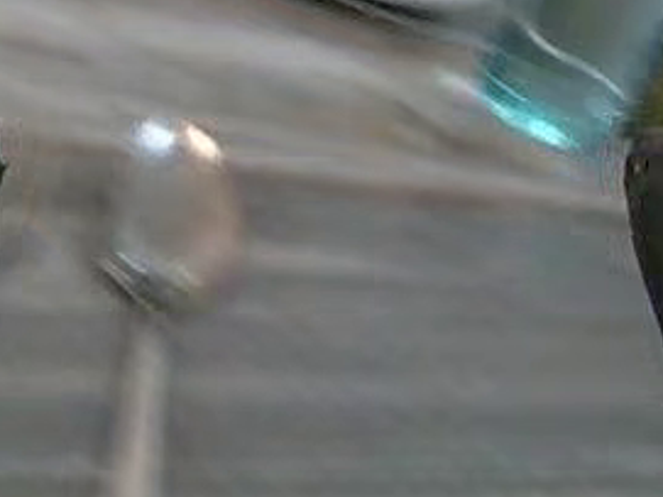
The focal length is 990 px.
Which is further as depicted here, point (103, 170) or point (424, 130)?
point (424, 130)

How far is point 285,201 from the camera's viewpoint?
1.134 ft

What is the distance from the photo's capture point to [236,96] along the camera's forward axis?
0.40 metres

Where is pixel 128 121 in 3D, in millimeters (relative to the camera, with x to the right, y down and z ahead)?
(-75, -47, 353)

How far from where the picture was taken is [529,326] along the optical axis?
33.5 cm

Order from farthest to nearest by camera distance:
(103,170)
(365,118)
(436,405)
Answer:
(365,118) > (103,170) > (436,405)

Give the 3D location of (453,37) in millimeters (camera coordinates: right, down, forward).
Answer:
(69, -121, 557)

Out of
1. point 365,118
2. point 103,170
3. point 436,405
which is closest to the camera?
point 436,405

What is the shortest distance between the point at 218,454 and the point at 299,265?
9.0 centimetres

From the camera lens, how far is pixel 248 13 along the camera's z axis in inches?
19.21

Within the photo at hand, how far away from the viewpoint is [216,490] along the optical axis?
23.0 centimetres

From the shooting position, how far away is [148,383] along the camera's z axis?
0.804ft

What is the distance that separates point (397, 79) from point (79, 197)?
223 mm

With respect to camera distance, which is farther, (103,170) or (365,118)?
(365,118)

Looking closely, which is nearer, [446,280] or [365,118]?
[446,280]

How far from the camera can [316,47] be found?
47.8 cm

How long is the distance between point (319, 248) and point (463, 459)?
0.09 m

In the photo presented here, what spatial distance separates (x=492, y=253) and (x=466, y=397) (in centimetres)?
8.8

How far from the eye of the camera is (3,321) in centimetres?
24.6

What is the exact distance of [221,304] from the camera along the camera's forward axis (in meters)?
0.29

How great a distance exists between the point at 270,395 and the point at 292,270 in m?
0.06

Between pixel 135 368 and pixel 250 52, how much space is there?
23.0cm

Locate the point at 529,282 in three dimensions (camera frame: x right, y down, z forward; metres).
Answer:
(0.069, 0.010, 0.360)
